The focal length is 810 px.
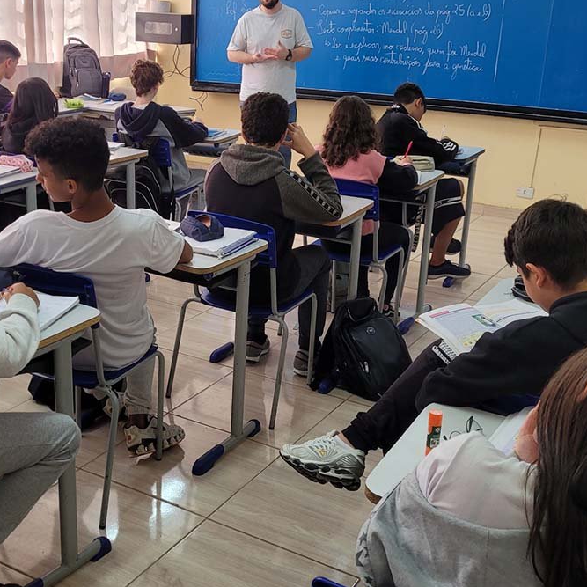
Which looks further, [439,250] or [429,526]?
[439,250]

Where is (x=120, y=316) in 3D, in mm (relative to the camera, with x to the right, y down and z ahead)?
(-554, 73, 2559)

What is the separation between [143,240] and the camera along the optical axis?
8.22 ft

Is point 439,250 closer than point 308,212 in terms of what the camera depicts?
No

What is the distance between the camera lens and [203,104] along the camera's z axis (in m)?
7.98

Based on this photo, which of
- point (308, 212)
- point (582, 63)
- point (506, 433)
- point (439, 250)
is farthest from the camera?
point (582, 63)

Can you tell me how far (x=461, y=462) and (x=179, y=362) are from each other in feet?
8.64

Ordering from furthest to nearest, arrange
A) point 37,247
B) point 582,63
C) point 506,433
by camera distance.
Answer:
point 582,63 → point 37,247 → point 506,433

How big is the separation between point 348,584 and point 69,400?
0.97 m

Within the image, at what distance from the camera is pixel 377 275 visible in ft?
16.4

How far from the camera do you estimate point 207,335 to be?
4085 millimetres

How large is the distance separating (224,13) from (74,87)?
1762mm

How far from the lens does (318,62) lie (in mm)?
7264

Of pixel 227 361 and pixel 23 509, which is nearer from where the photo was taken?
pixel 23 509

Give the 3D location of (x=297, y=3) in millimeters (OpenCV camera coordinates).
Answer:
(30, -2603, 7230)

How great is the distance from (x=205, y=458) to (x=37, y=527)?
64 cm

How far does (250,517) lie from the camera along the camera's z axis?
2.66 metres

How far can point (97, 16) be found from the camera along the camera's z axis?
291 inches

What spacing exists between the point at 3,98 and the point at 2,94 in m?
0.03

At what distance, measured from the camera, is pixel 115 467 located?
114 inches

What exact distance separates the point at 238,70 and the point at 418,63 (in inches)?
67.9

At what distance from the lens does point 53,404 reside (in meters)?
3.24

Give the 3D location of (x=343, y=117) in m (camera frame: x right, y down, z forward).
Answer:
(0.24, -0.85, 3.92)
